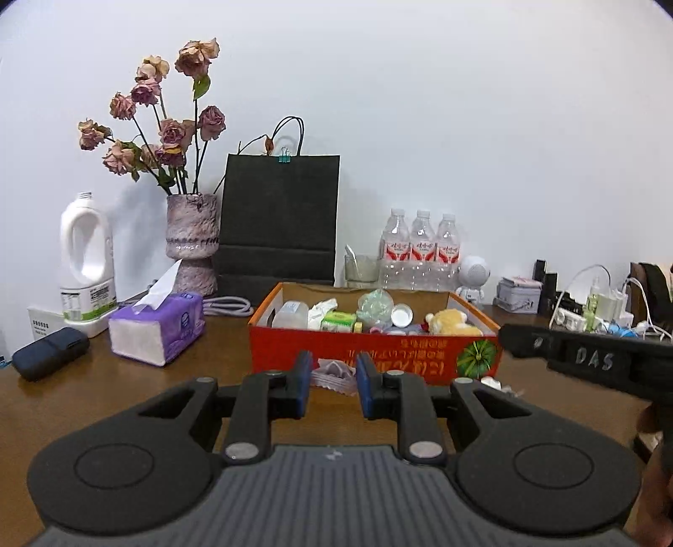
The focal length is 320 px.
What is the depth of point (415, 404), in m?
0.080
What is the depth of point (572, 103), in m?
0.650
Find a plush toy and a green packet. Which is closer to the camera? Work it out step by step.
Plush toy: at (447, 322), depth: about 44.3 cm
Green packet: at (335, 322), depth: about 49.3 cm
Depths: 44.3 < 49.3
Closer: plush toy
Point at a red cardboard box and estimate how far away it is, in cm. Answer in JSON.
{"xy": [440, 359], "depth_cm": 37.0}
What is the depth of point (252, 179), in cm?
63.2
